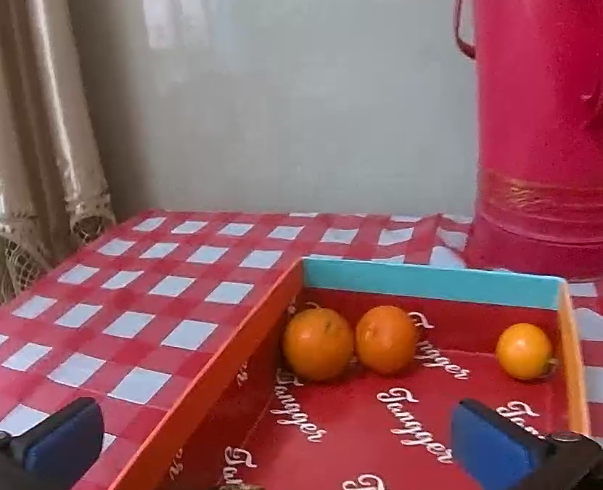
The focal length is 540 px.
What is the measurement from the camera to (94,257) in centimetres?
52.7

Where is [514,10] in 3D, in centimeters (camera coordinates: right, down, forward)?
(15.4, -17.1, 34.6)

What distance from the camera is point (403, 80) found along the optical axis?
0.531 meters

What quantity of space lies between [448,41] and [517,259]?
0.231 m

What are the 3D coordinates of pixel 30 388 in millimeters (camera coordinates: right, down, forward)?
(-185, 97, 328)

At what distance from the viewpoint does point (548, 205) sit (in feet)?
1.258

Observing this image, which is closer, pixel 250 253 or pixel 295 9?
pixel 250 253

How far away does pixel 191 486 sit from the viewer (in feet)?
0.737

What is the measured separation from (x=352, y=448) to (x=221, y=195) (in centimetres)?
44.3

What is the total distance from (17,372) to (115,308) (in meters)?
0.102

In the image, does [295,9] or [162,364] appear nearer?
[162,364]

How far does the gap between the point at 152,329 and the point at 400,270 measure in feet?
0.621

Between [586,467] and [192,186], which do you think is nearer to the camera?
[586,467]

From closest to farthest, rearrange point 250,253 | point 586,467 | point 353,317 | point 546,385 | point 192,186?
1. point 586,467
2. point 546,385
3. point 353,317
4. point 250,253
5. point 192,186

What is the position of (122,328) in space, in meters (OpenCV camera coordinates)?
(-0.136, 0.063, 0.394)

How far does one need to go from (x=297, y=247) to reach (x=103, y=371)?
0.222 m

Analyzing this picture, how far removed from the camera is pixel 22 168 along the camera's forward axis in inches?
23.08

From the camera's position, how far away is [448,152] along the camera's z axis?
21.35 inches

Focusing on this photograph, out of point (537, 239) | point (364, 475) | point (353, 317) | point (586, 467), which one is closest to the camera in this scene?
point (586, 467)

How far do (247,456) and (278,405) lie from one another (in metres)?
0.042

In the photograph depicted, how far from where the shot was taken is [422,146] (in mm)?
550

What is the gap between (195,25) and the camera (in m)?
0.583

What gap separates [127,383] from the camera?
33.0cm
